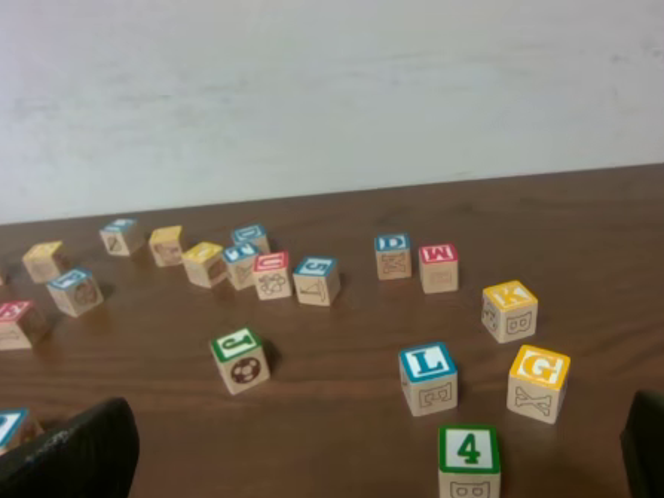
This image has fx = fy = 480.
Prompt: What's the depth of the green block at column 468, row 443 in this frame?
Response: 0.249m

Prompt: For the fingers to point straight at the green block at column 468, row 443, how much horizontal and vertical travel is needed?
Response: right 0.049m, down 0.117m

